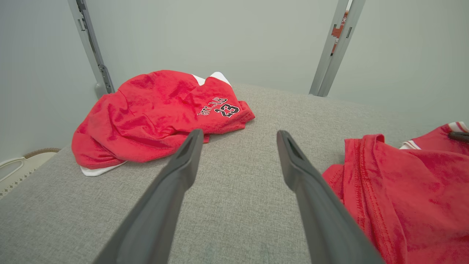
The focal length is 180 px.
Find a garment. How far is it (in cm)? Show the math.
Location: (136, 127)
Endpoints: (72, 142), (232, 89)
Size in the image = √((232 - 72)² + (142 - 89)²) = 169 px
Physical size ≈ 24.1 cm
Depth = focal length · physical size / size in the image = 180 · 24.1 / 169 = 25.7 cm
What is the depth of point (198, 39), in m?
0.686
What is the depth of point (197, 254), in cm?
15.5
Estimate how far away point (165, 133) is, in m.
0.236
